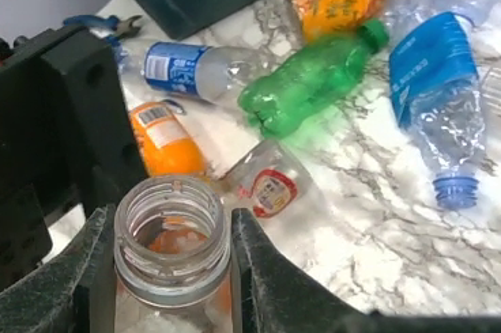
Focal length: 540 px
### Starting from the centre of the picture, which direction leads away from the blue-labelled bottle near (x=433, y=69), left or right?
left

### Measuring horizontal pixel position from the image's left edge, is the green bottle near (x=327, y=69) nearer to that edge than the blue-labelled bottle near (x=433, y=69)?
yes

